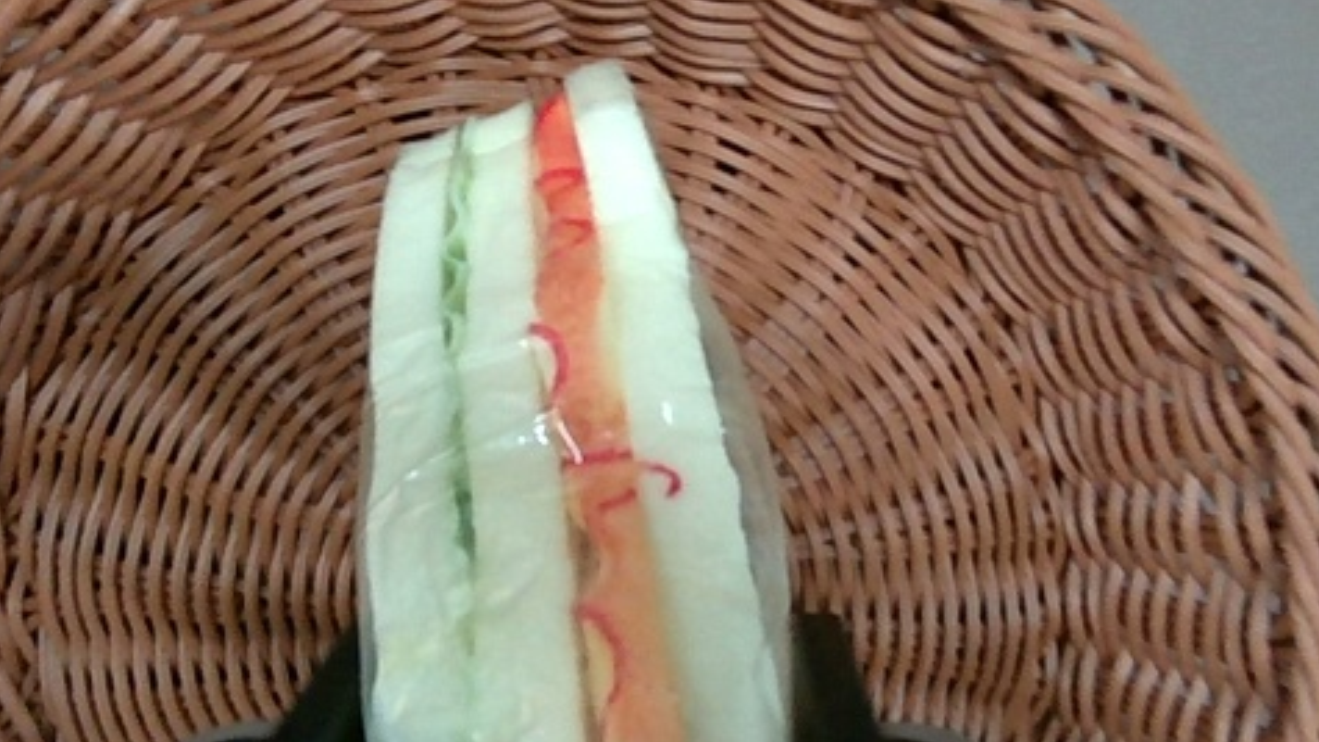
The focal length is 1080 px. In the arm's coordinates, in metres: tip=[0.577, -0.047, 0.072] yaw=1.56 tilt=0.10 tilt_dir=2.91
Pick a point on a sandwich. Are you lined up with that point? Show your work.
Sandwich: pixel (578, 554)
Where the gripper would land: (605, 662)
Error right in the image ~ -0.001 m
Error up in the image ~ 0.026 m
Image right, in the arm's axes = (cos(yaw), sin(yaw)) = (cos(1.56), sin(1.56)) = (0.011, 1.000)
Image up, in the arm's axes = (-sin(yaw), cos(yaw)) = (-1.000, 0.011)
Move = error right * image right + error up * image up = -0.001 * (0.011, 1.000) + 0.026 * (-1.000, 0.011) = (-0.026, -0.001) m
Goal = tip + move = (0.577, -0.047) + (-0.026, -0.001) = (0.551, -0.048) m
Distance to move = sqrt((-0.026)**2 + (-0.001)**2) = 0.026 m
Lined up (within 0.02 m)? 0.026 >= 0.02, so no
